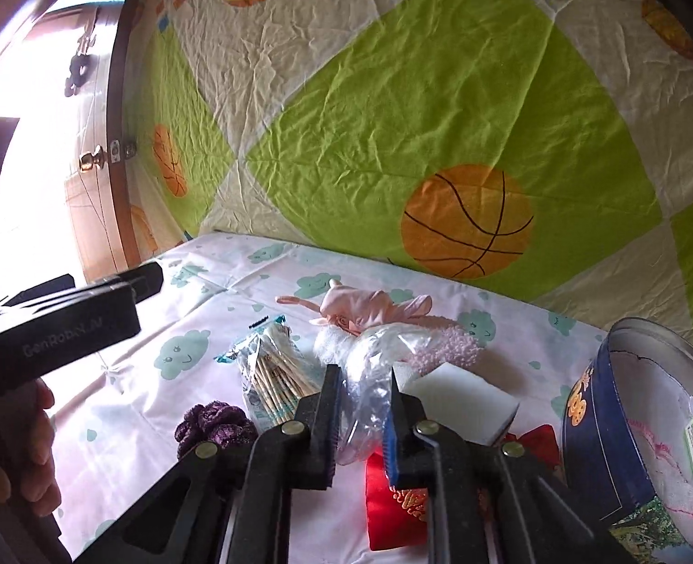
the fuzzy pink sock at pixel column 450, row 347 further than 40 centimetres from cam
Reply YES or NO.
NO
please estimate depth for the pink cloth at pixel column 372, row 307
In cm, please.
Roughly 21.3 centimetres from the viewpoint.
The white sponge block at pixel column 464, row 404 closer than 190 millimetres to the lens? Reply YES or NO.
YES
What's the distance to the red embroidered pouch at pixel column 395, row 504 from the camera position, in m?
Depth: 0.103 metres.
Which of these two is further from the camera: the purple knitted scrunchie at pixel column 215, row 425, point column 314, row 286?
Point column 314, row 286 sits farther back.
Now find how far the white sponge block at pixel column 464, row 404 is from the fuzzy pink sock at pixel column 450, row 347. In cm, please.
About 7.6 centimetres, straight-line.
